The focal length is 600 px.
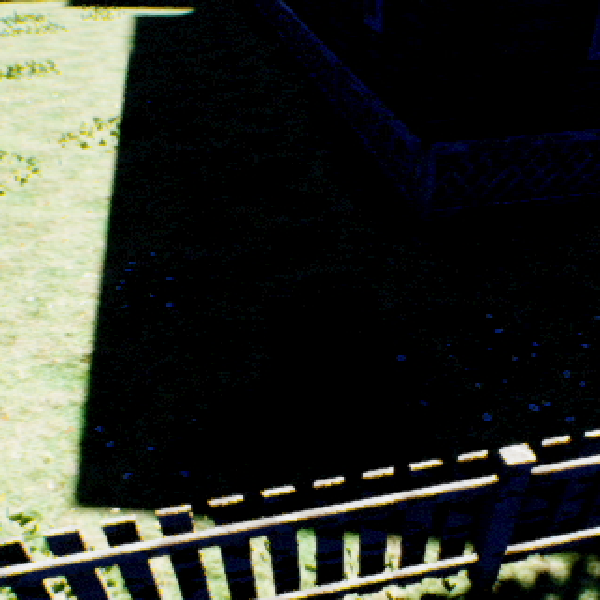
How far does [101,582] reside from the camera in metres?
3.21

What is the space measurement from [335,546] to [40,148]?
10.3 metres

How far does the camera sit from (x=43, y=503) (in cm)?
468

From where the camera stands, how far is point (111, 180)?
10.2m

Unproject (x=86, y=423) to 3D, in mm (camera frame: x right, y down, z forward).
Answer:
(-1917, 1159, 5430)

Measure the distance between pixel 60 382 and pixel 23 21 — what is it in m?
19.2

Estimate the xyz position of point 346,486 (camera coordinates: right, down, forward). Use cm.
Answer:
(39, 154, 468)

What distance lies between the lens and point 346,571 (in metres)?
4.04

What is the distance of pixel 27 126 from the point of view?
12598 millimetres

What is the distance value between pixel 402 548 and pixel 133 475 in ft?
7.88

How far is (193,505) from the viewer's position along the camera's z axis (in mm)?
4594

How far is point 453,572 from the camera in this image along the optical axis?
3871 millimetres

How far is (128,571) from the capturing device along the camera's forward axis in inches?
126

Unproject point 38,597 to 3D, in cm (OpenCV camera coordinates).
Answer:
(-143, 165, 318)

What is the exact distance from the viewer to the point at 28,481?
4882 mm
